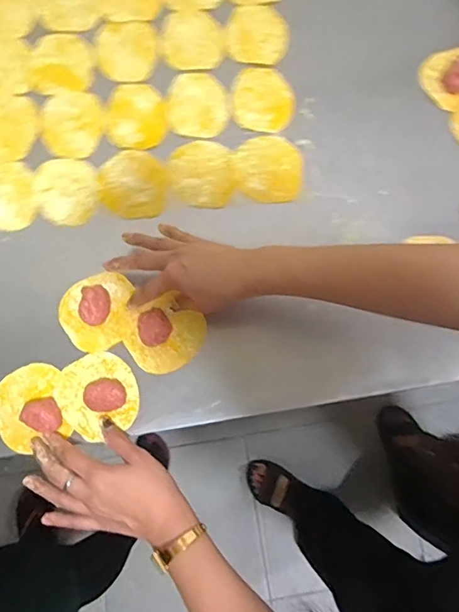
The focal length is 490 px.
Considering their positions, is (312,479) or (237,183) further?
(312,479)

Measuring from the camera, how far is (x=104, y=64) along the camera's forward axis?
0.584 m

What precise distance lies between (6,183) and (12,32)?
0.660 ft

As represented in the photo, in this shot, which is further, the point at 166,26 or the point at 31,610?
the point at 31,610

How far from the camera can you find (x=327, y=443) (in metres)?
1.278

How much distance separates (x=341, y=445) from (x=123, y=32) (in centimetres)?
106.5

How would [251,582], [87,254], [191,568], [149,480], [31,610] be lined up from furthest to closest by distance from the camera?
[251,582] → [31,610] → [87,254] → [149,480] → [191,568]

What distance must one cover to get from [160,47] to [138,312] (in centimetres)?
32.9

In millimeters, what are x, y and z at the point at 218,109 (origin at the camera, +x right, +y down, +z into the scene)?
(-13, -232, 575)

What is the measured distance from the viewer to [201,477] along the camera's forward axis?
123.4 cm

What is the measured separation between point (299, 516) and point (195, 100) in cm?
100.5

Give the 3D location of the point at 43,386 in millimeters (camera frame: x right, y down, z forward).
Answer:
(-194, 83, 507)

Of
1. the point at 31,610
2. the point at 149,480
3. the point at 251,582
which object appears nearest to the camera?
the point at 149,480

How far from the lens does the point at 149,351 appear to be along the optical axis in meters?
0.515

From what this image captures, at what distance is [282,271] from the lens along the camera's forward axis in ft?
1.375

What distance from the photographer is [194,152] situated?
1.864ft

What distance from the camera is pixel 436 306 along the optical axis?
0.378m

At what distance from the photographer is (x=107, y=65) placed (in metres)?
0.584

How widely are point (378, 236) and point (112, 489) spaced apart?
386mm

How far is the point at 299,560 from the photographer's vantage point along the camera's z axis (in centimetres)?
118.6

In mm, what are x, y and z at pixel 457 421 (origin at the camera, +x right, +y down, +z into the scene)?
(584, 296, 1248)

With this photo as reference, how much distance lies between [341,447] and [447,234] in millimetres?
864

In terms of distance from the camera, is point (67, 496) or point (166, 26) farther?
point (166, 26)
